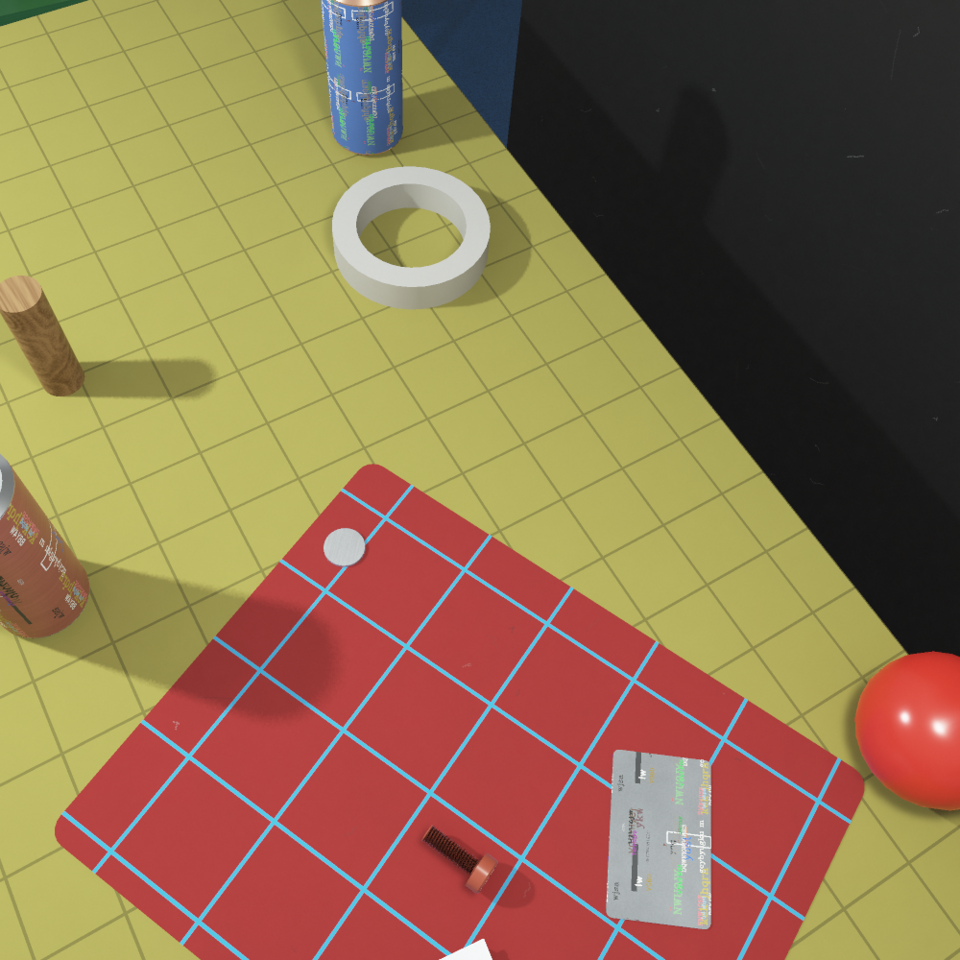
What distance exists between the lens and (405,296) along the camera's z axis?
26.95 inches

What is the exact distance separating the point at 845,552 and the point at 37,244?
76.5cm

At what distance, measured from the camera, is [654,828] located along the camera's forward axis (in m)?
0.542

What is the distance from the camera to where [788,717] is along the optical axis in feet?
1.890

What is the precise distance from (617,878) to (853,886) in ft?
0.411

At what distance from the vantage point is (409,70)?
809mm

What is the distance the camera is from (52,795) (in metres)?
0.533

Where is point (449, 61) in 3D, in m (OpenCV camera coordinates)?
(-0.065, -0.901, 2.192)

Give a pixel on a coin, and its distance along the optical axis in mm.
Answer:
(344, 547), 607 mm

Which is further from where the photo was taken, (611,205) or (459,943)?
(611,205)

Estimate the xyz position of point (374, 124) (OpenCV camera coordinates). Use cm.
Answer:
(-7.6, -25.6, 73.3)

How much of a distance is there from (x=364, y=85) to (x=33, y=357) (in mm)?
288

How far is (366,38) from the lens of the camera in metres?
0.668

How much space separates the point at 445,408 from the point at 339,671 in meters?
0.186

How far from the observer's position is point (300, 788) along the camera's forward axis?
54.2cm

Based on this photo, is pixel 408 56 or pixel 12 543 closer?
pixel 12 543

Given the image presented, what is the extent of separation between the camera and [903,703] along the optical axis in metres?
0.517

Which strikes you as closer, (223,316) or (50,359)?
(50,359)
